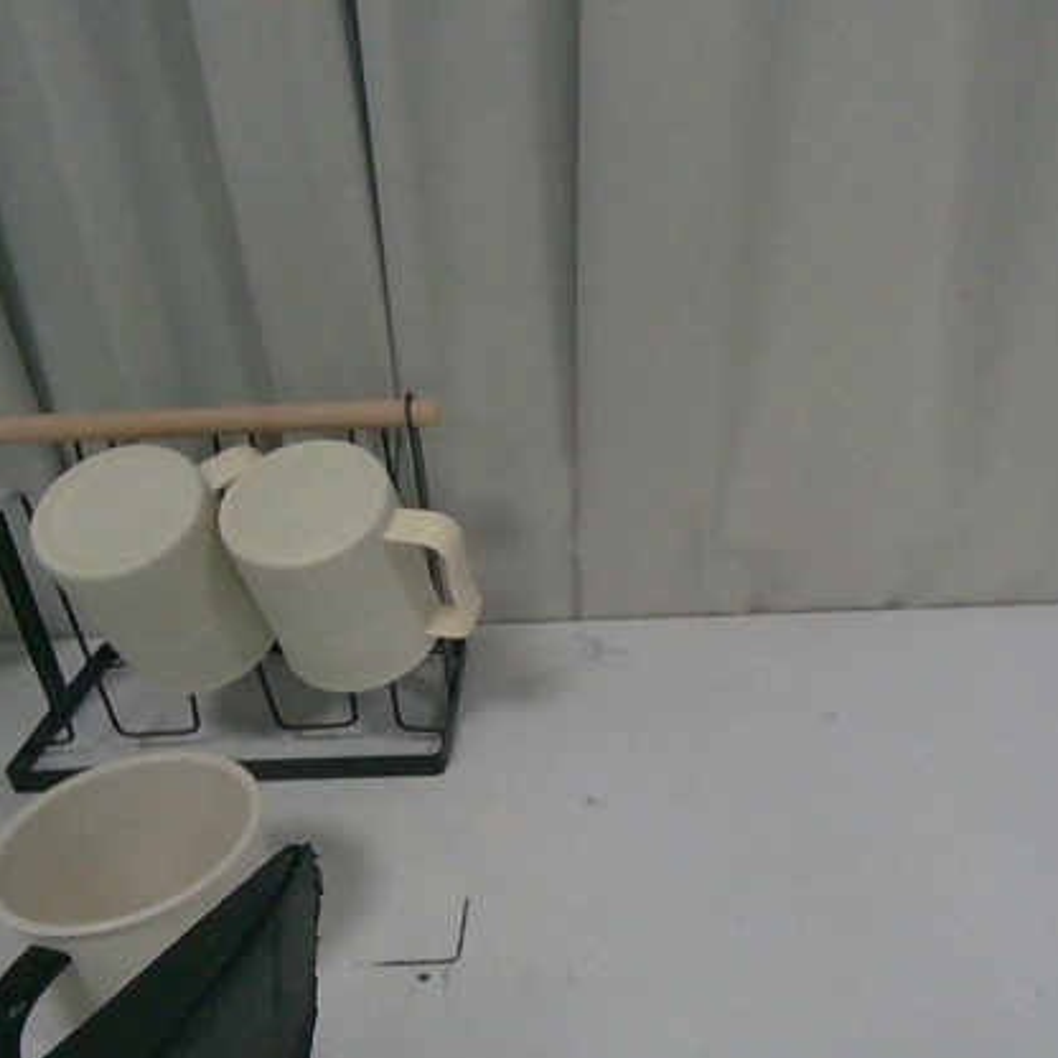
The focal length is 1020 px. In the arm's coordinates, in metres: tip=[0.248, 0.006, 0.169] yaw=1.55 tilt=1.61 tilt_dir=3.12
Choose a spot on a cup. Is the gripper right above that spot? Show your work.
Cup: pixel (329, 553)
Going straight down, the gripper lands: below the picture
Gap right in the picture ≈ -0.128 m
Gap up in the picture ≈ 0.304 m
Picture right, in the arm's axes = (cos(yaw), sin(yaw)) = (cos(1.55), sin(1.55)) = (0.021, 1.000)
Picture up, in the arm's axes = (-sin(yaw), cos(yaw)) = (-1.000, 0.021)
Move = gap right * picture right + gap up * picture up = -0.128 * (0.021, 1.000) + 0.304 * (-1.000, 0.021) = (-0.307, -0.122) m
Goal = tip + move = (0.248, 0.006) + (-0.307, -0.122) = (-0.059, -0.116) m
Length of the move = sqrt((-0.307)^2 + (-0.122)^2) = 0.330 m
Lined up (within 0.02 m)? 0.330 >= 0.02, so no
